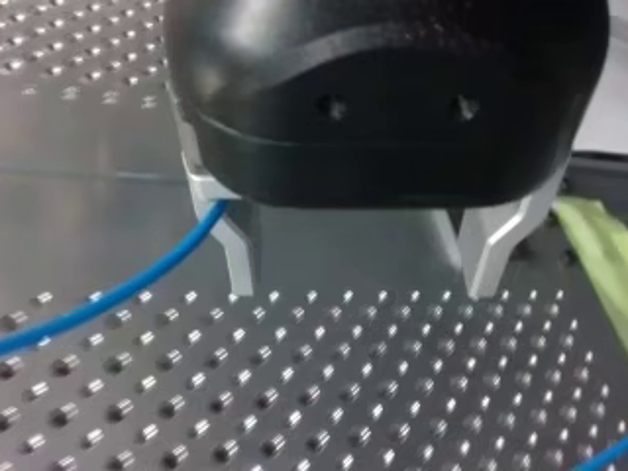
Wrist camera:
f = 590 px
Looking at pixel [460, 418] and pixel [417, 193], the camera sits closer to pixel [417, 193].
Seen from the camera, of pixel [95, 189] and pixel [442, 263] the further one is pixel [442, 263].
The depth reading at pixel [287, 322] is 28.1 cm.
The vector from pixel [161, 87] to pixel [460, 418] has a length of 24.3 cm.
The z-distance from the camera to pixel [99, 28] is 35.7 cm.
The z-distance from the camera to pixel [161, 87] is 34.8 cm.
